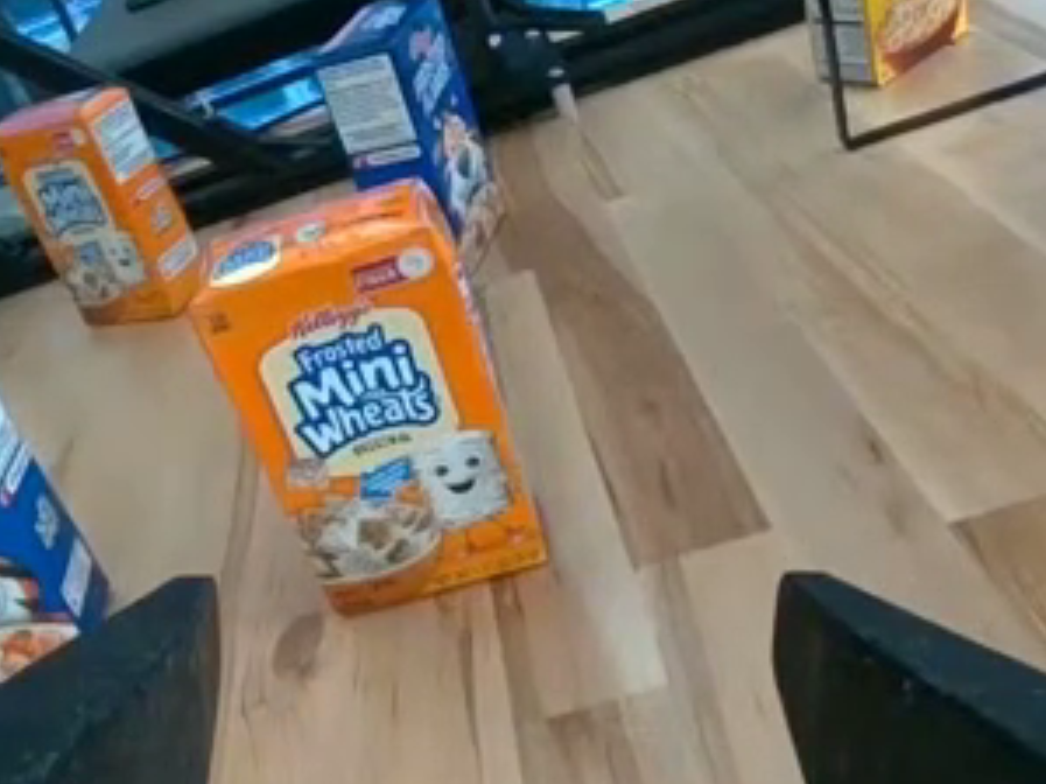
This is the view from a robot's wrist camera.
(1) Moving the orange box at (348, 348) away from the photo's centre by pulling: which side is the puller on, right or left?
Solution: left
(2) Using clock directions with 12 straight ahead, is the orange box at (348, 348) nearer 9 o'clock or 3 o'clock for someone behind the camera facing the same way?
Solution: 9 o'clock
